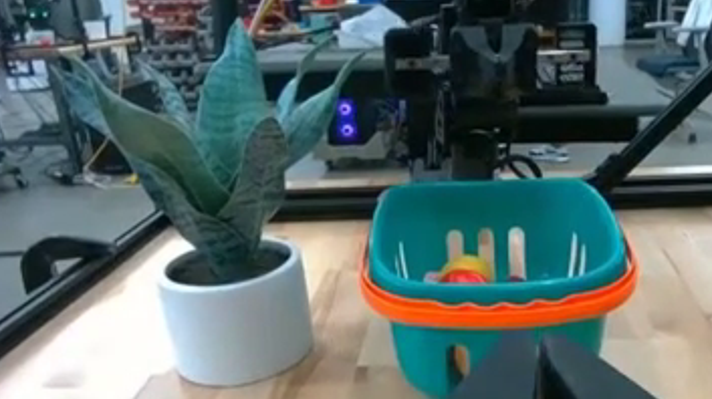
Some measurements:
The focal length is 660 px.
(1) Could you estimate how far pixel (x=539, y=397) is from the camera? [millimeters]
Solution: 84 millimeters
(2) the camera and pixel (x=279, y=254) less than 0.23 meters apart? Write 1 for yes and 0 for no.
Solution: 0
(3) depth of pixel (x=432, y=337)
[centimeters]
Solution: 39.5 centimeters
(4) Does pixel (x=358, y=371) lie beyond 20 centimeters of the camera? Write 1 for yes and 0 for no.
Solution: 1
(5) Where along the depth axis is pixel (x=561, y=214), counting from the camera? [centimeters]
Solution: 50.9 centimeters
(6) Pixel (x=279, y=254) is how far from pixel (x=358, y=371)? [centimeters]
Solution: 10.4 centimeters
